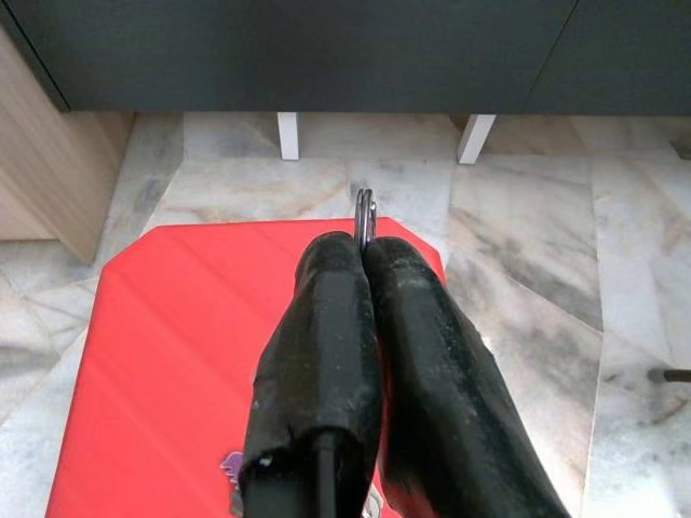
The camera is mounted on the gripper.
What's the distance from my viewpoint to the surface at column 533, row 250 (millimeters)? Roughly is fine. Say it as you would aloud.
Eight hundred ninety-five millimetres.
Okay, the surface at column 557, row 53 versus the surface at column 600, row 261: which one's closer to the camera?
The surface at column 557, row 53.
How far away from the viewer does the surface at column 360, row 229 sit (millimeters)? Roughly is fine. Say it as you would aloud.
Ninety-five millimetres.
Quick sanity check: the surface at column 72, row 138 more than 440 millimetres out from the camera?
Yep.
